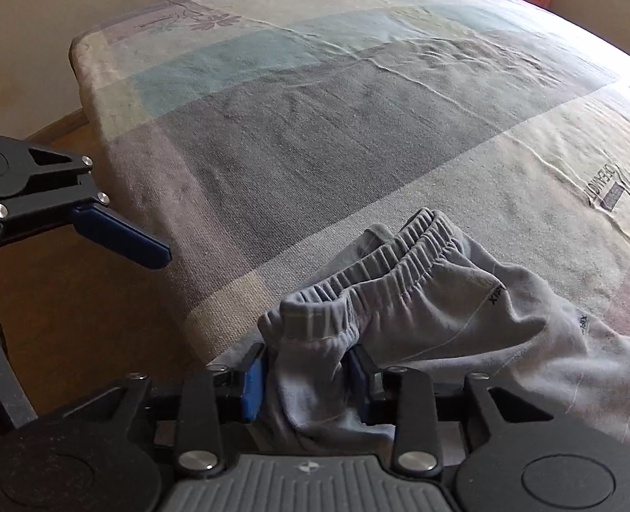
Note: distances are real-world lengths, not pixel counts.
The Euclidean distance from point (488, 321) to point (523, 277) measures four centimetres.
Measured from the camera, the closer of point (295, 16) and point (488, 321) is point (488, 321).
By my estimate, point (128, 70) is forty-six centimetres from the camera.
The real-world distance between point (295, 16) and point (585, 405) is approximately sixty-nine centimetres.
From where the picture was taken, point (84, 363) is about sixty-four centimetres away.
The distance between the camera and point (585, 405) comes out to thirteen centimetres.
